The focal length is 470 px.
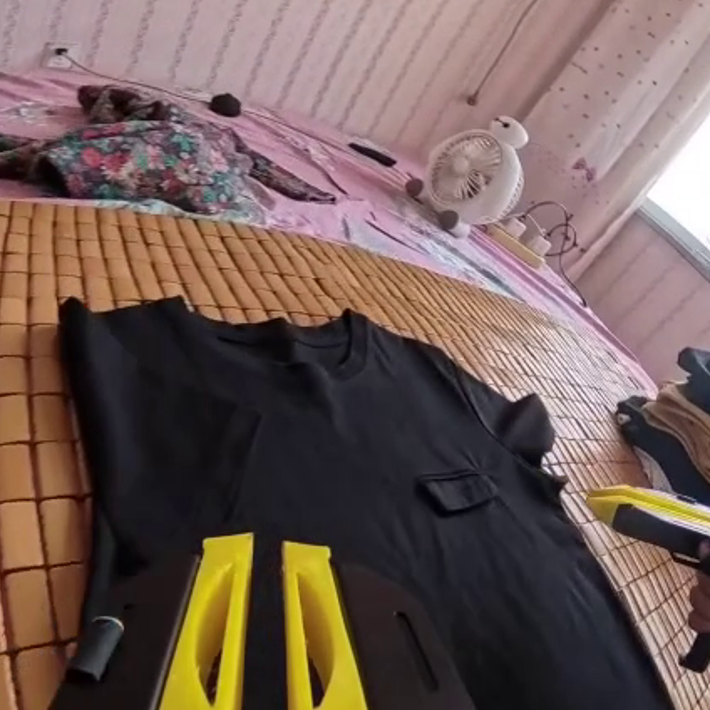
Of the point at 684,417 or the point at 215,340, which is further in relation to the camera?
the point at 684,417

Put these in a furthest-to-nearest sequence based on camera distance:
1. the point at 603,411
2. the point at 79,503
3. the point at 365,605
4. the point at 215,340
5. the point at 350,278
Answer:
the point at 603,411
the point at 350,278
the point at 215,340
the point at 79,503
the point at 365,605

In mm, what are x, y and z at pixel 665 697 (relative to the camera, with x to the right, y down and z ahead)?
(331, 295, 328)

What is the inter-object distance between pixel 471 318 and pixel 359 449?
0.446 metres

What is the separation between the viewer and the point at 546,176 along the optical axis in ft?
6.695

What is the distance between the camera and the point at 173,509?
24.7 cm

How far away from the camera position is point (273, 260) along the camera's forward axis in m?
0.580

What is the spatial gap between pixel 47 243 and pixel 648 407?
888mm

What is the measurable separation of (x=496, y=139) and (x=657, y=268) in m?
1.059

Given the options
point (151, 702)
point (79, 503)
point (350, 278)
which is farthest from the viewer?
point (350, 278)

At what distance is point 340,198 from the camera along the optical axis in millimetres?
954

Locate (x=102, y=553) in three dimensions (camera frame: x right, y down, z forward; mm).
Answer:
(-130, 95, 202)

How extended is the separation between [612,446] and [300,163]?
840 millimetres

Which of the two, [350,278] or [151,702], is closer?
[151,702]

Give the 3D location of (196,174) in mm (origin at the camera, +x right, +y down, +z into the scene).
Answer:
(-197, -251, 610)

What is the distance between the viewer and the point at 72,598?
179mm

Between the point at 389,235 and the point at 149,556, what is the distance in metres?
0.779

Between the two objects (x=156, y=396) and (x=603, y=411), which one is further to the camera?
(x=603, y=411)

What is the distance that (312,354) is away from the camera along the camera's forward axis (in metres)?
0.436

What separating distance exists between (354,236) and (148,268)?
1.345 ft

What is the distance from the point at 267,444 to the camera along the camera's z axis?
32.5 cm

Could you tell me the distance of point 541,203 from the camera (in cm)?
204.5

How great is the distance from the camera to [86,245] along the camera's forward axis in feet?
1.460
